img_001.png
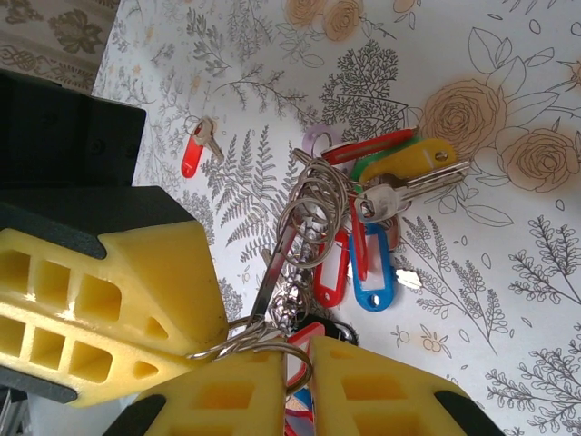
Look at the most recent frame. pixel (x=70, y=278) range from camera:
8.6 centimeters
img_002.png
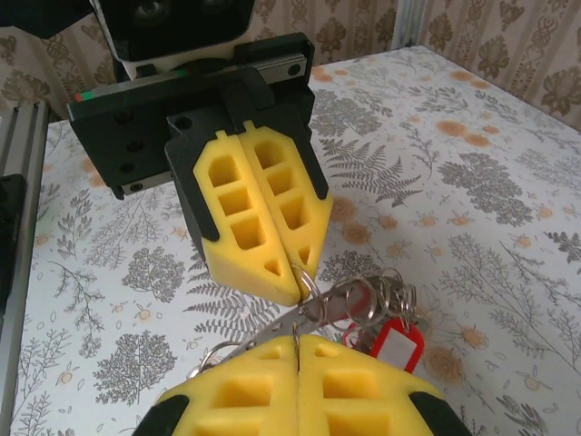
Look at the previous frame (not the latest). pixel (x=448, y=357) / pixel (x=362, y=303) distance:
4.9 centimeters
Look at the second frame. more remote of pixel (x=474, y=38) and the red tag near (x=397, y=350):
Pixel (x=474, y=38)
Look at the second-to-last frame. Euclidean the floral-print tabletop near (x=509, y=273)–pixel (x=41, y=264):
17.2 centimeters
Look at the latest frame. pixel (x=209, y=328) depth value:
30.4 centimeters
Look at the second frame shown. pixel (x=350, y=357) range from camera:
7.6 centimeters
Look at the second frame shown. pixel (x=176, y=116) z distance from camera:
12.7 centimeters
